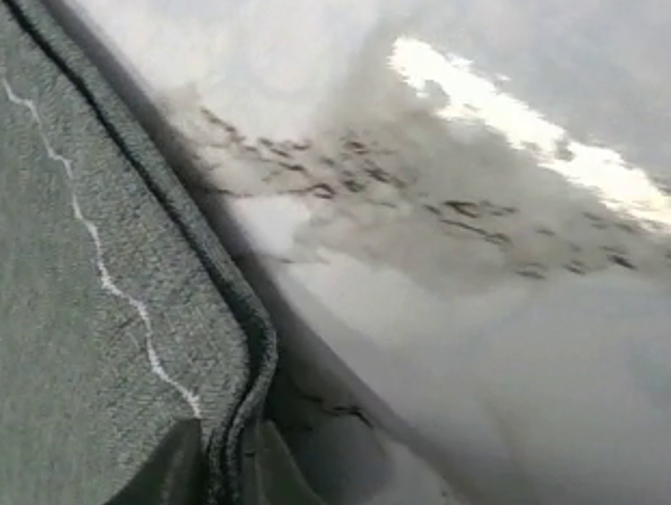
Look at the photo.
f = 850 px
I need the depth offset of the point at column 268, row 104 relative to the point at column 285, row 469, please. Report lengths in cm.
About 4.1 cm
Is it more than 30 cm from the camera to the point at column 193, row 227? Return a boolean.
False
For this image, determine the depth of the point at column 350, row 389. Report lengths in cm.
About 15.7 cm
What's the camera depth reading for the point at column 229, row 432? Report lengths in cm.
About 16.3 cm
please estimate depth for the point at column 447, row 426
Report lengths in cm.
About 14.2 cm
